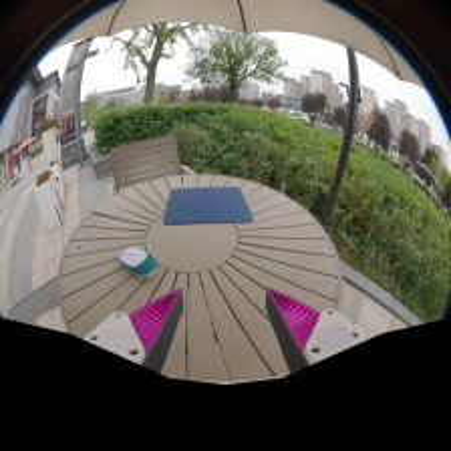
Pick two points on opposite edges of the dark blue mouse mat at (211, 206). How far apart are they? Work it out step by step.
True span ≈ 24.6 cm
Opposite edges: (168, 206), (246, 206)
Span in the image = 246 - 168 = 78 px
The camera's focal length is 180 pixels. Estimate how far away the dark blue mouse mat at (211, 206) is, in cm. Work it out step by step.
Distance = focal length × true span / span in the image = 180 × 24.6 / 78 = 56.8 cm
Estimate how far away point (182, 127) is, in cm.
247.4
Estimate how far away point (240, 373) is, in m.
0.192
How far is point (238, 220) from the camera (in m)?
0.490
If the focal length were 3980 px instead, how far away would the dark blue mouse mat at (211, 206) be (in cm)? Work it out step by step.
Distance = focal length × true span / span in the image = 3980 × 24.6 / 78 = 1255.2 cm
